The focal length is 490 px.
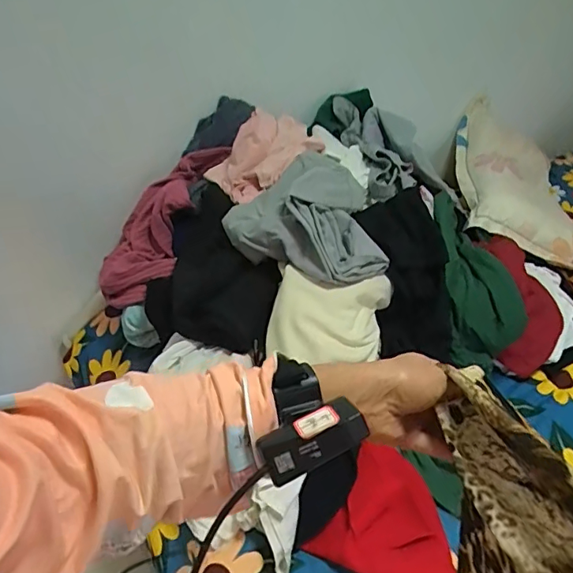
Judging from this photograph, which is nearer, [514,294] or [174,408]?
[174,408]

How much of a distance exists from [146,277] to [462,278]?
67.3 cm

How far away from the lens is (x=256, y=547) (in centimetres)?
83.1

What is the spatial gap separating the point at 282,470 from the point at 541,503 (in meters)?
0.180

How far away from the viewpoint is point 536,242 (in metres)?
1.399

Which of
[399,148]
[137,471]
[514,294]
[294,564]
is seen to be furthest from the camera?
[399,148]

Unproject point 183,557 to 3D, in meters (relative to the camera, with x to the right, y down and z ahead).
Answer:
(-0.176, 0.464, 0.840)

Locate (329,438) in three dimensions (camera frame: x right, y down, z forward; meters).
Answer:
(0.028, 0.098, 0.317)

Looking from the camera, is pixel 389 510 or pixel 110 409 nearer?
pixel 110 409

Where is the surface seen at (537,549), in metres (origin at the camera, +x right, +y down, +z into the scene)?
(0.159, 0.167, 0.311)

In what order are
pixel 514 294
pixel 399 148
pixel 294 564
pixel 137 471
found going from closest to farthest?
pixel 137 471
pixel 294 564
pixel 514 294
pixel 399 148

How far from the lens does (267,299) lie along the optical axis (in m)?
0.910

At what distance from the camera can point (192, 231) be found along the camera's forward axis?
3.620 feet

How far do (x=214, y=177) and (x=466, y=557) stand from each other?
95.1 cm

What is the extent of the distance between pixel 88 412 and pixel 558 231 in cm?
146.6

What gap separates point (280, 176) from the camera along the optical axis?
1052 millimetres

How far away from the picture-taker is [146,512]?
31.0cm

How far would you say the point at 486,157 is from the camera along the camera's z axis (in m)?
1.577

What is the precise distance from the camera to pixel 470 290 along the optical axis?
1.007 meters

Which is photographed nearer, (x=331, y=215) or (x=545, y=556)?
(x=545, y=556)

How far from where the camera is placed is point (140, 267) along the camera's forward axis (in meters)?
1.076

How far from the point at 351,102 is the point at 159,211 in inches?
22.55

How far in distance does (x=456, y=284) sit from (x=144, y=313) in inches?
26.00
